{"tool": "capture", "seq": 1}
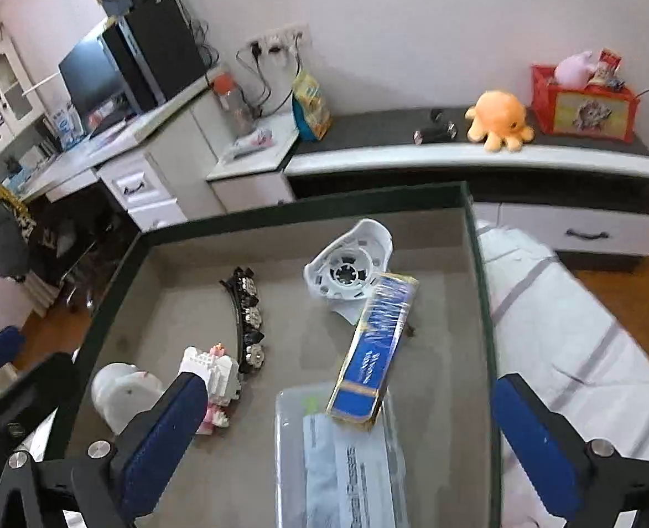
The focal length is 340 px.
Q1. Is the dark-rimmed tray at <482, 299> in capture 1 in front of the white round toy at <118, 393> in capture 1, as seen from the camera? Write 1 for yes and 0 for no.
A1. 1

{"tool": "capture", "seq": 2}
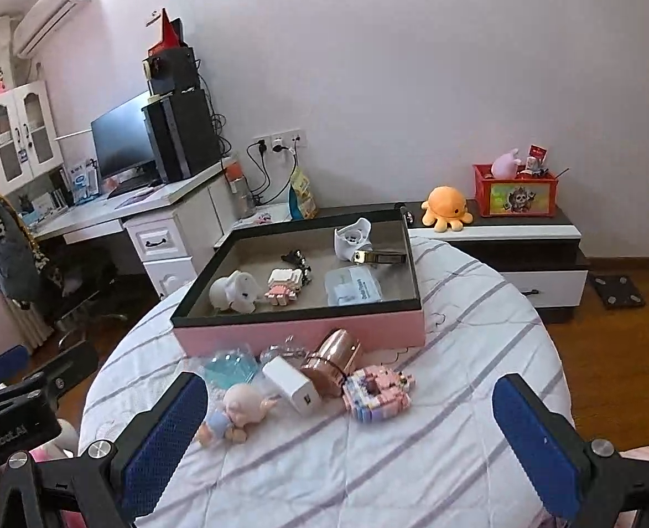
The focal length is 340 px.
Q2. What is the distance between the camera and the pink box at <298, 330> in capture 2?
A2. 13.3 in

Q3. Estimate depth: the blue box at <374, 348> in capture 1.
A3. 6.2 in

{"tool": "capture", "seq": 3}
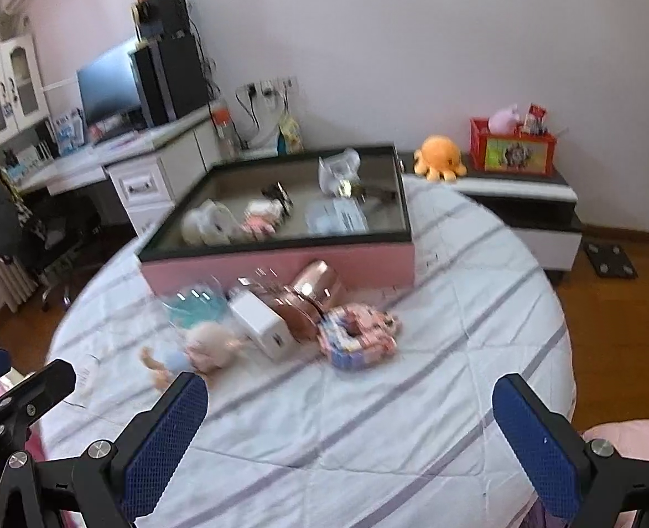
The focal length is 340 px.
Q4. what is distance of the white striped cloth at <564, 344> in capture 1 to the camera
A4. 6.4 in

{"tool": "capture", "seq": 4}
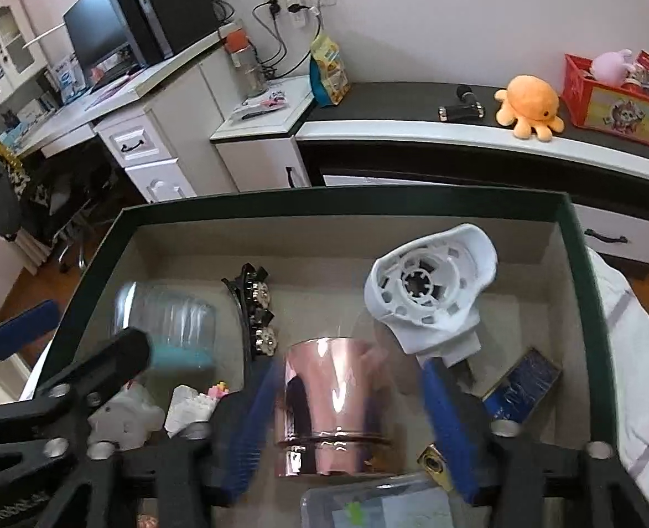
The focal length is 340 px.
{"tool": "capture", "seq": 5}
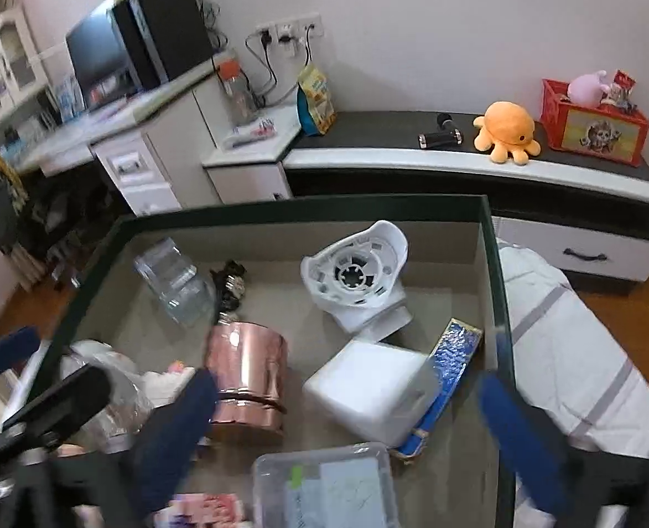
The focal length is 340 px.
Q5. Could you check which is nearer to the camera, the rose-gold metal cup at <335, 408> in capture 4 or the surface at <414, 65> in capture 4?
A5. the rose-gold metal cup at <335, 408> in capture 4

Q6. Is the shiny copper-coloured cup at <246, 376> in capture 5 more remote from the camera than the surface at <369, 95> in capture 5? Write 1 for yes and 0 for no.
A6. 0

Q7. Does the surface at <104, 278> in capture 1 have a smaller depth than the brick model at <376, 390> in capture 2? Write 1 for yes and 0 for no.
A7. 0

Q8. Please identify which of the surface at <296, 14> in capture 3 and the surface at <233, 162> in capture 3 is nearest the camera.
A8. the surface at <233, 162> in capture 3

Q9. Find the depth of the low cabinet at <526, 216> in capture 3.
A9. 42.4 in

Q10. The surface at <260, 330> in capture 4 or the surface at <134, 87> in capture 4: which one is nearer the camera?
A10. the surface at <260, 330> in capture 4

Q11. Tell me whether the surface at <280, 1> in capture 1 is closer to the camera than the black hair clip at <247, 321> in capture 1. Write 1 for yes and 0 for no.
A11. 0

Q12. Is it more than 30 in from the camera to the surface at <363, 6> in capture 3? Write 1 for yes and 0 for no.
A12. 1

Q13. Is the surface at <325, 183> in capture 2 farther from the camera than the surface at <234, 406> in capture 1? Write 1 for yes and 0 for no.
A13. 1

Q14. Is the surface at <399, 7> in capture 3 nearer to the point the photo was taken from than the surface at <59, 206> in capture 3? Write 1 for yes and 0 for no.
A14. 1

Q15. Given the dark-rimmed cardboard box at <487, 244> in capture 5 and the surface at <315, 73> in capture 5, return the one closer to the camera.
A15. the dark-rimmed cardboard box at <487, 244> in capture 5

